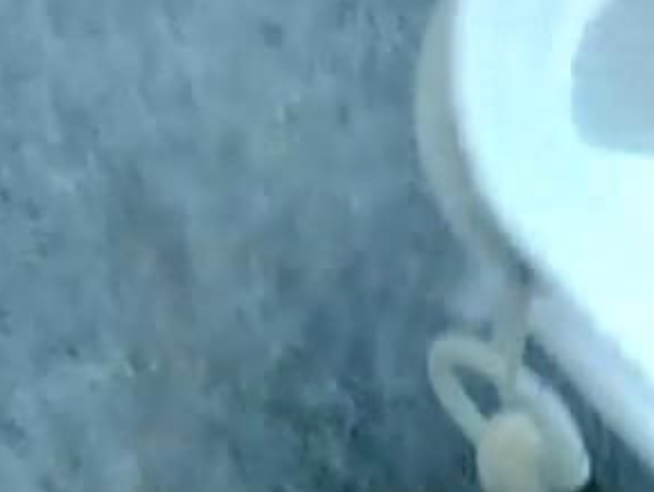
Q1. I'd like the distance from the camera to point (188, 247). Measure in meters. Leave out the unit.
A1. 0.169

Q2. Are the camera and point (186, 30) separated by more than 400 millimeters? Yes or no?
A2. No.

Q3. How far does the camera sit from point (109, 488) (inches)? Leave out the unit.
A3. 6.2

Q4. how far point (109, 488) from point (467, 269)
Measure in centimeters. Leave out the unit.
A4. 6.3

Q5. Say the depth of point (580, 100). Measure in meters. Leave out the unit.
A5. 0.165

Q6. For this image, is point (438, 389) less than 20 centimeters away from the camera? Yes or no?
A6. Yes.

